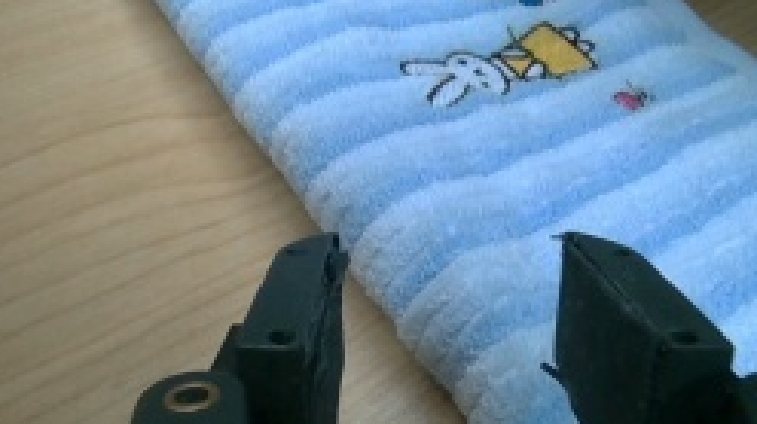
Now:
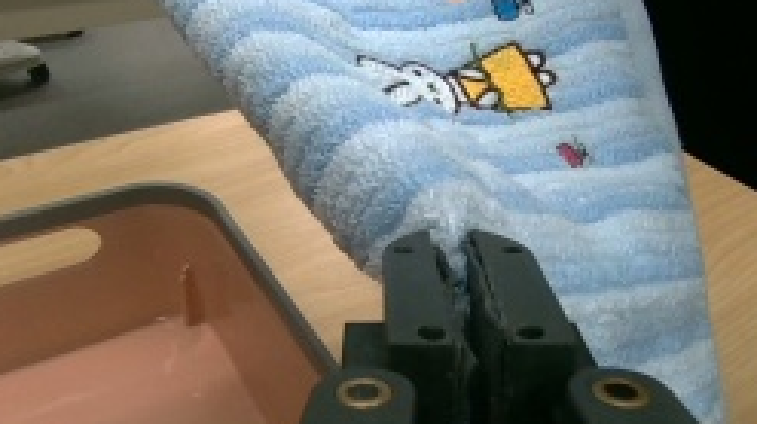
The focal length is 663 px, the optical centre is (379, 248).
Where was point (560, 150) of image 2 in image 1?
moved
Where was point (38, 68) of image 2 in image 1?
out of view
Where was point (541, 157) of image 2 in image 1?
moved
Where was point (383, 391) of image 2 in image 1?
on the gripper
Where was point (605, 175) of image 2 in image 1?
moved
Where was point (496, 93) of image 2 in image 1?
moved
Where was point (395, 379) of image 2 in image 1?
on the gripper
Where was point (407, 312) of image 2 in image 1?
on the gripper
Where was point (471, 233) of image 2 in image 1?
moved
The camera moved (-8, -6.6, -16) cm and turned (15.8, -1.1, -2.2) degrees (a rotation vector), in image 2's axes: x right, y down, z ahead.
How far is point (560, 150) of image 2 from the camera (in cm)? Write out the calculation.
Same point in image 1: it moved, so can't triangulate
Depth ≈ 17.2 cm
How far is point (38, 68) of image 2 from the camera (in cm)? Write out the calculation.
Same point in image 1: out of view, so can't triangulate
Depth ≈ 175.9 cm
